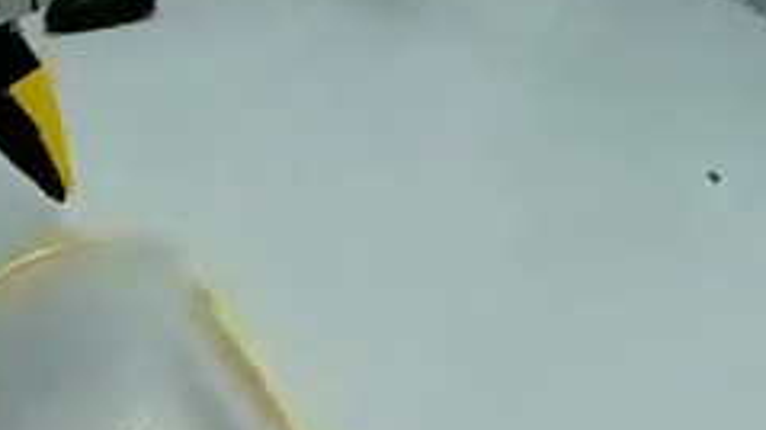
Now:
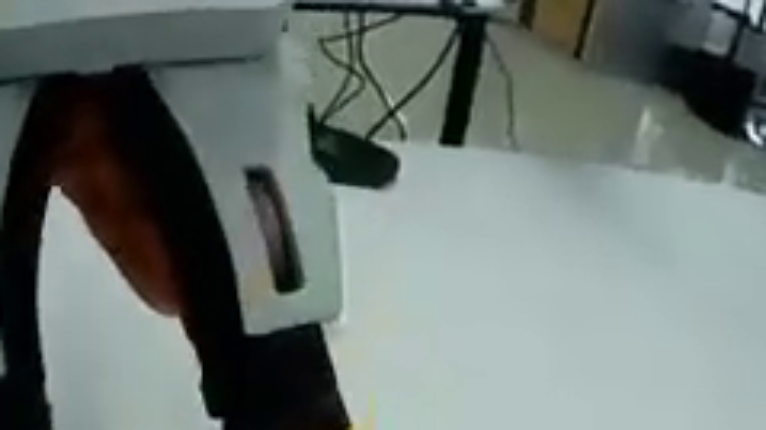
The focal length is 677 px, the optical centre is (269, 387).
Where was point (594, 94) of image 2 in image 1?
out of view
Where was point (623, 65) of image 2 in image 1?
out of view
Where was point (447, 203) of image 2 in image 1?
[214, 18]
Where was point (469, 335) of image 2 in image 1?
[251, 111]
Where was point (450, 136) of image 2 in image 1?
out of view
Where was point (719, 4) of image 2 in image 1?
out of view
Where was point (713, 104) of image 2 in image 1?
out of view
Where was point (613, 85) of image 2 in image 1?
out of view
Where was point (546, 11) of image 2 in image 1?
out of view
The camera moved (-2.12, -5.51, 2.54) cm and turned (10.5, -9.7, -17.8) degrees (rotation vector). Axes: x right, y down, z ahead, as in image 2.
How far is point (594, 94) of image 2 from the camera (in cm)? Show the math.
Match in image 1: out of view, so can't triangulate
Depth ≈ 354.9 cm
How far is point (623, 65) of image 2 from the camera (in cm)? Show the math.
Match in image 1: out of view, so can't triangulate
Depth ≈ 396.8 cm
